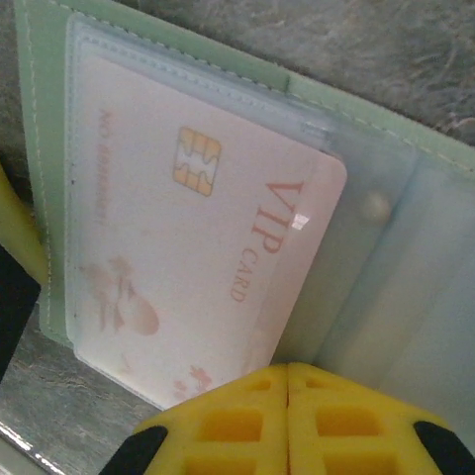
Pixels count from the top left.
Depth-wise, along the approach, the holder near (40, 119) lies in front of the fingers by 3.3 cm.
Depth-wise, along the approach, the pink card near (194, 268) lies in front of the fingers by 1.2 cm.
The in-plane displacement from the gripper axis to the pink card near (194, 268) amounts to 2.3 cm left and 2.4 cm up.
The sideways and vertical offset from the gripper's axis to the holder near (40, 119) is 6.3 cm left and 5.6 cm up.
